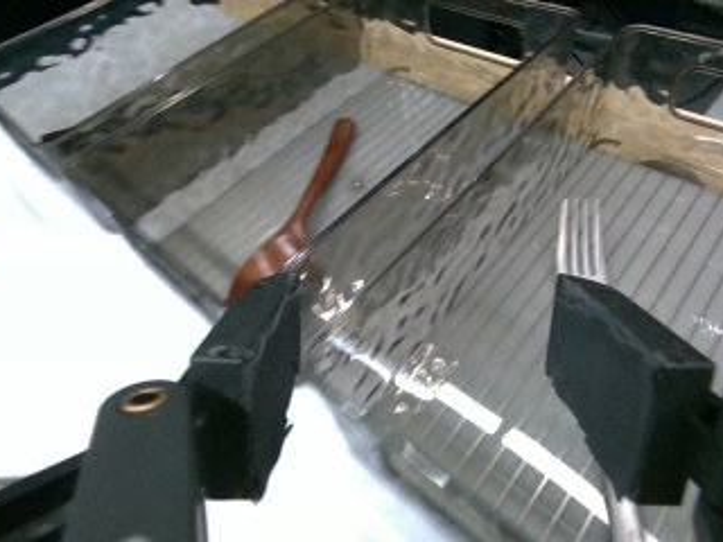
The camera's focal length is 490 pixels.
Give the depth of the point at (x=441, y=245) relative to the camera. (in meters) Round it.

0.21 m

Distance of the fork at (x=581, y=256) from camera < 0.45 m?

yes

